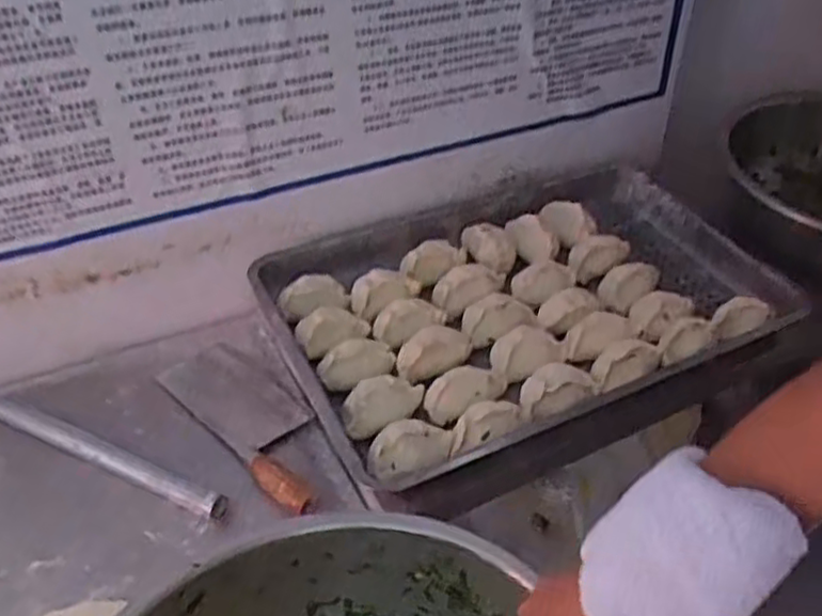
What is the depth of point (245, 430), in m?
0.820
